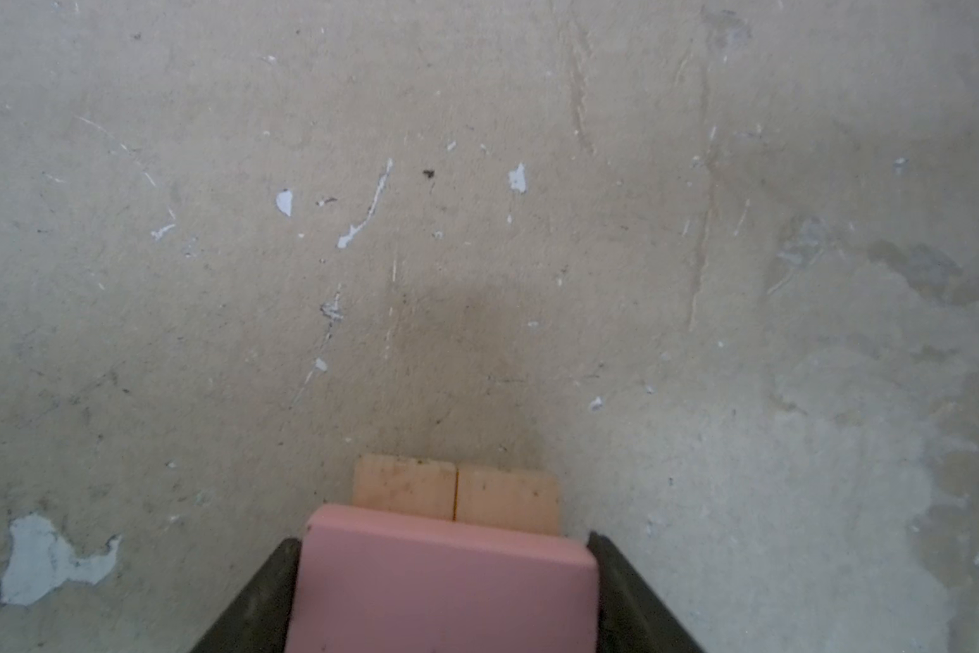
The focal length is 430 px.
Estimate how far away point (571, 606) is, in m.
0.080
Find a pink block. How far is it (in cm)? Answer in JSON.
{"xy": [443, 614], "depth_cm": 8.0}
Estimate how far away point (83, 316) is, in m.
0.124
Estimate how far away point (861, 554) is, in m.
0.114
